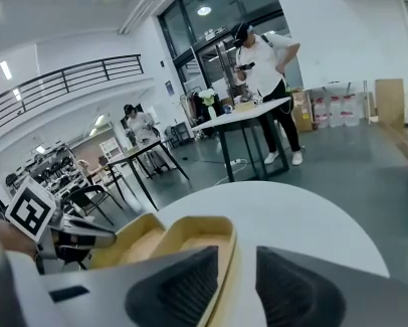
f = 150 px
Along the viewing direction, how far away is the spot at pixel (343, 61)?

1714 millimetres.

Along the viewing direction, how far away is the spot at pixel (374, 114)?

1675 millimetres.

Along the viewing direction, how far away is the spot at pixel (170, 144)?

5016 millimetres.

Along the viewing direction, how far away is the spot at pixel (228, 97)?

3934 millimetres.

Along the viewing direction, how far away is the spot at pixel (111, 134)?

7548 millimetres.

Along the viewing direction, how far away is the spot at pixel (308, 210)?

219 millimetres.

